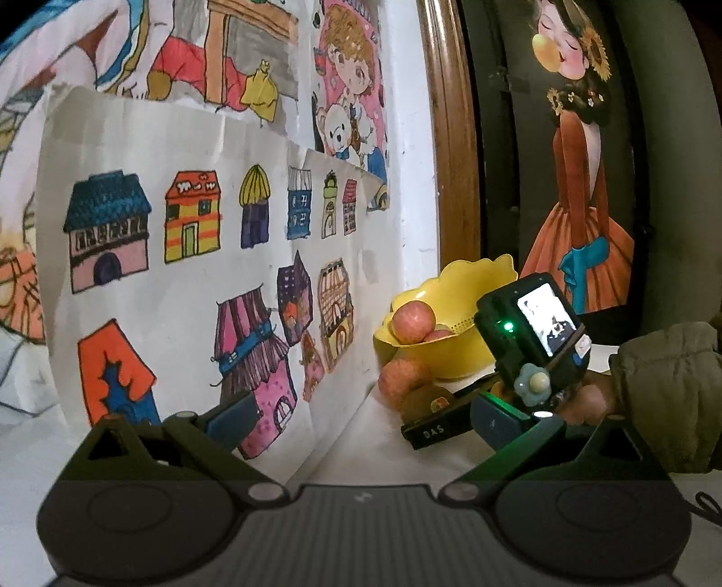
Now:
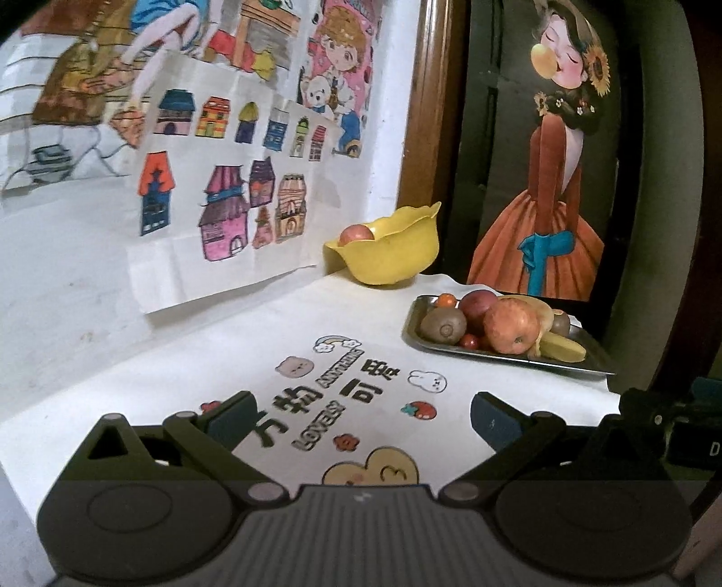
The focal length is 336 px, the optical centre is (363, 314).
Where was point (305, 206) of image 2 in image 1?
[351, 301]
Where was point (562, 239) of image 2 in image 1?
[598, 246]
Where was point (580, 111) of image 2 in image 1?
[591, 102]
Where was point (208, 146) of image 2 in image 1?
[195, 275]
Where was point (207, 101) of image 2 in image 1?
[172, 184]
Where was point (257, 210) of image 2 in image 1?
[300, 345]
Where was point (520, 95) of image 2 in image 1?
[533, 96]
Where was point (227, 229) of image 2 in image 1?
[264, 397]
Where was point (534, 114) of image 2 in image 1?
[550, 114]
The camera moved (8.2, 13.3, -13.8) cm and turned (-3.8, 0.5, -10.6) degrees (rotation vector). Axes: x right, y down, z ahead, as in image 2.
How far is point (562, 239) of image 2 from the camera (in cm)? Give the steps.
Match in image 1: (598, 246)
Lens distortion: too large to triangulate
Depth ≈ 100.5 cm
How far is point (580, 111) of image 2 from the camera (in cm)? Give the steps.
Match in image 1: (591, 102)
Lens distortion: too large to triangulate
Depth ≈ 83.1 cm
